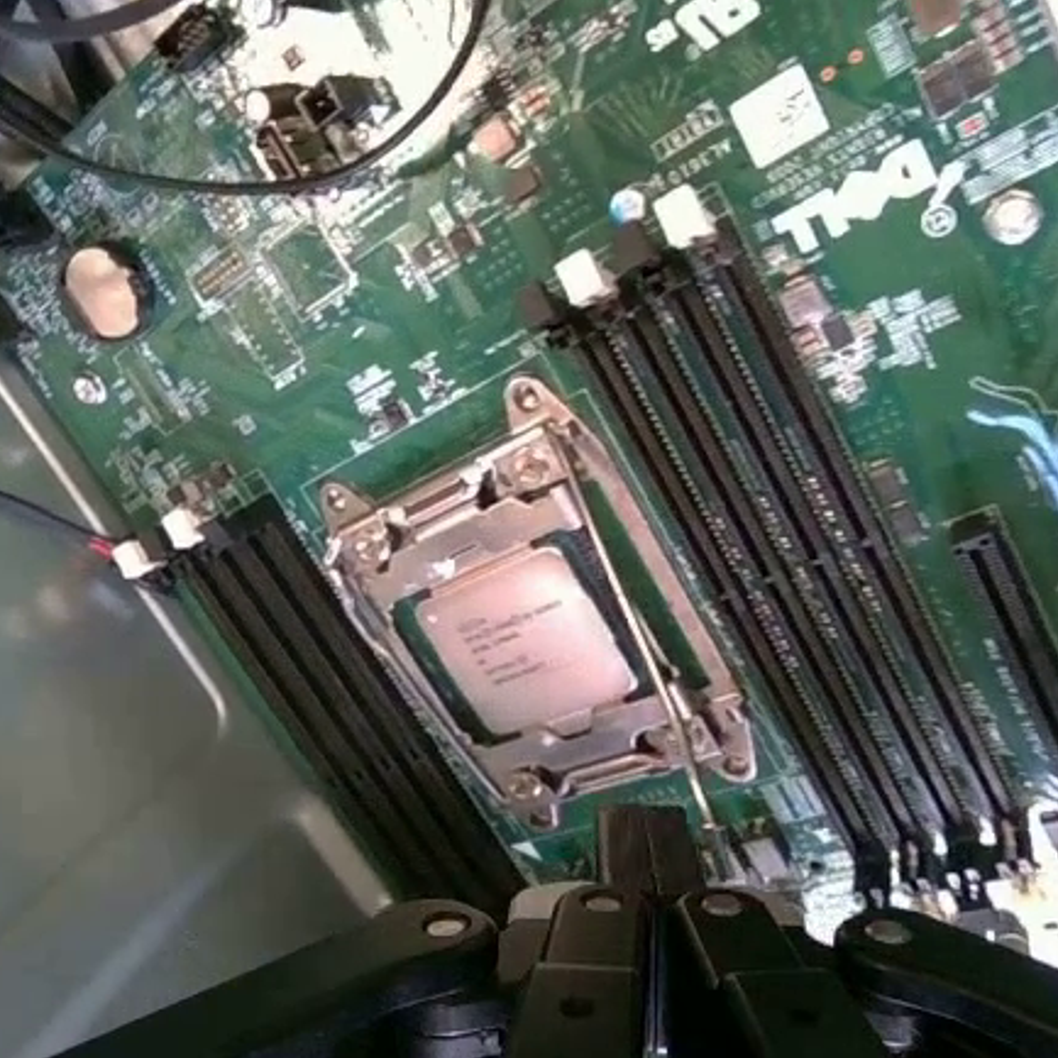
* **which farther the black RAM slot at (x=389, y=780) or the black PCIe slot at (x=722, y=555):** The black RAM slot
